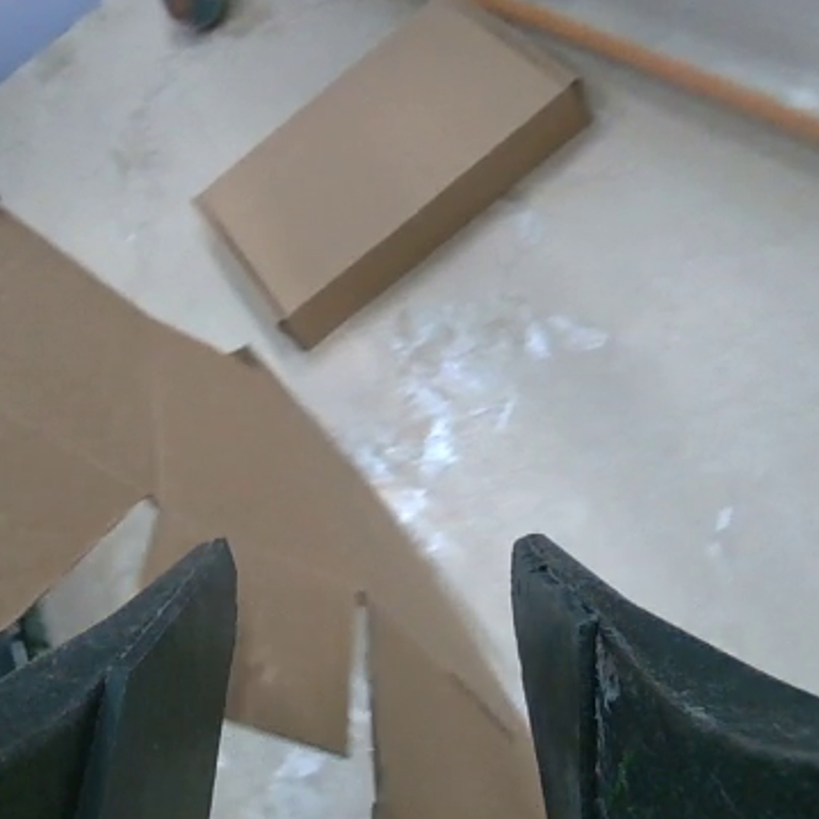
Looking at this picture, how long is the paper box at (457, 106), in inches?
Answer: 7.7 inches.
